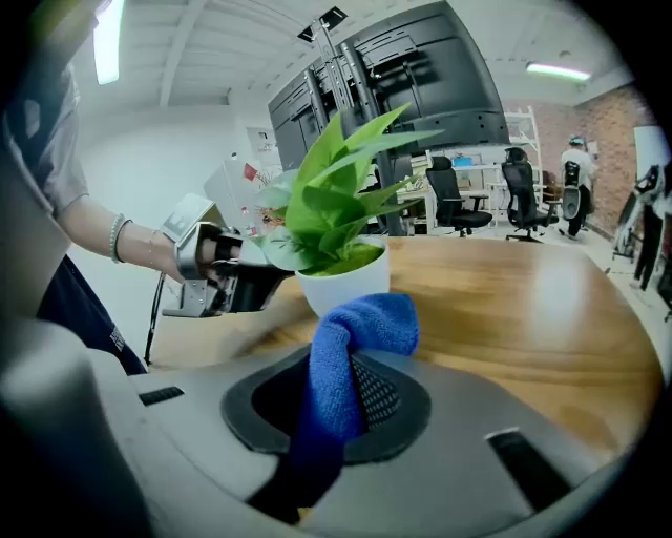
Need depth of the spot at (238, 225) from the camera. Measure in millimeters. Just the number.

1314

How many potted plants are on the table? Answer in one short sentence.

There is one potted plant on the table.

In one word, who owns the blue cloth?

Unknown

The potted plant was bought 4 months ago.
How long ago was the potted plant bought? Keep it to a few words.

4 months ago

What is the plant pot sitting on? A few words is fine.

A wooden tabletop

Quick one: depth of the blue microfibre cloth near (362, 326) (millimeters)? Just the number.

102

